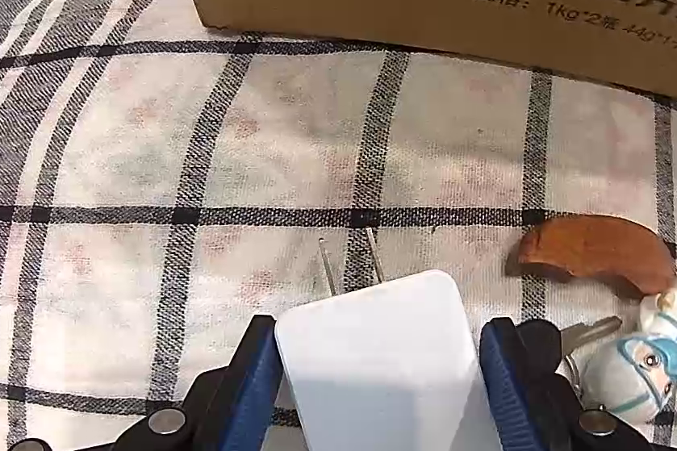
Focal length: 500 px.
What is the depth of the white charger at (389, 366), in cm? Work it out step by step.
Physical span ≈ 4.3 cm
Edges: (293, 394), (473, 343)
Span in the image = √((473 − 293)² + (394 − 343)²) = 187 px
Distance = focal length × physical span ÷ span in the image = 500 × 4.3 ÷ 187 = 11.5 cm
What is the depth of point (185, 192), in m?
0.141
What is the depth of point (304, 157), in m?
0.148
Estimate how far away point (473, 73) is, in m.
0.161
